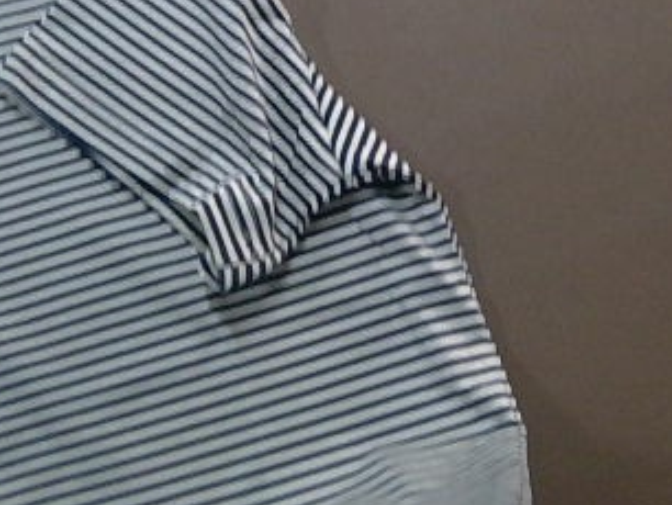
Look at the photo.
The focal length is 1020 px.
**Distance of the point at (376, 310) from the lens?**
0.433 meters

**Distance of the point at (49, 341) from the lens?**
0.443 meters

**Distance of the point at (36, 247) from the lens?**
0.449 meters

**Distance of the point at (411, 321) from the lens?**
0.429 meters

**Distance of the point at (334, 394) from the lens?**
0.430 meters

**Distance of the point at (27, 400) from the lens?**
0.440 meters

